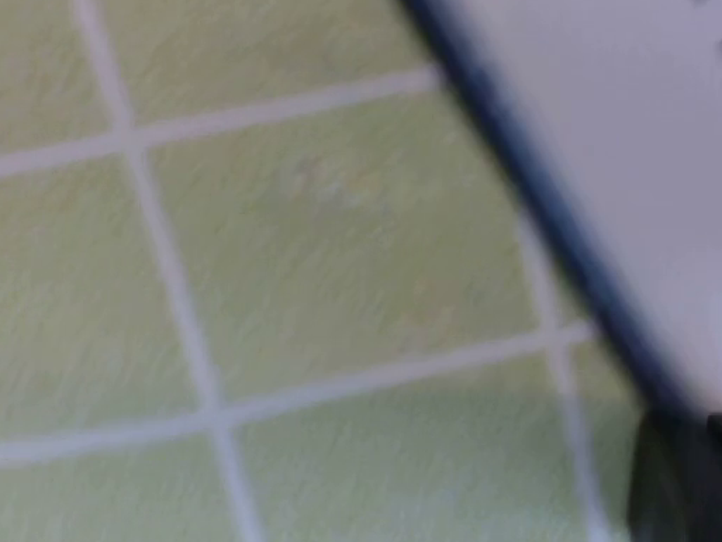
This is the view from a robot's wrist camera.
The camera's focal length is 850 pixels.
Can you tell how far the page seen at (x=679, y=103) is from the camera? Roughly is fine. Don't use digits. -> Five inches.
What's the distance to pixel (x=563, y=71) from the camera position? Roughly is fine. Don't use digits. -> Five inches.
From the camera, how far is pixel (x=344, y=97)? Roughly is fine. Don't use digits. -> Five inches.
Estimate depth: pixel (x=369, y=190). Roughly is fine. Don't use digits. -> Five inches.
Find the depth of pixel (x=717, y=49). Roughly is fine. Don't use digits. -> Five inches.
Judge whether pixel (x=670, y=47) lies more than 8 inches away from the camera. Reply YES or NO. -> NO.
